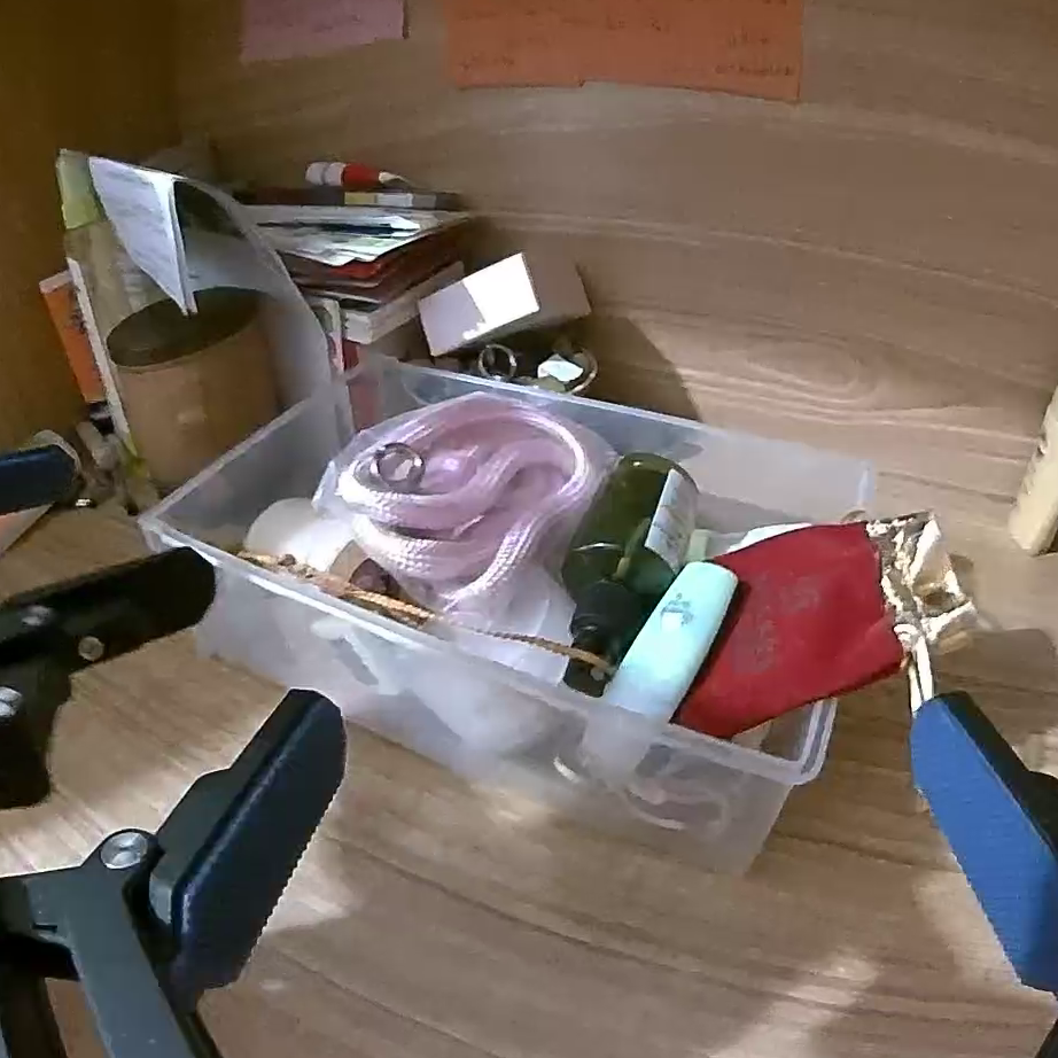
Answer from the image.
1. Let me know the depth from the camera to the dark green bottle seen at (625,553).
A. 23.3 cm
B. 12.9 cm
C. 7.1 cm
A
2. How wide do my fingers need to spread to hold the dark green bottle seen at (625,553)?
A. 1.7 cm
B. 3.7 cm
B
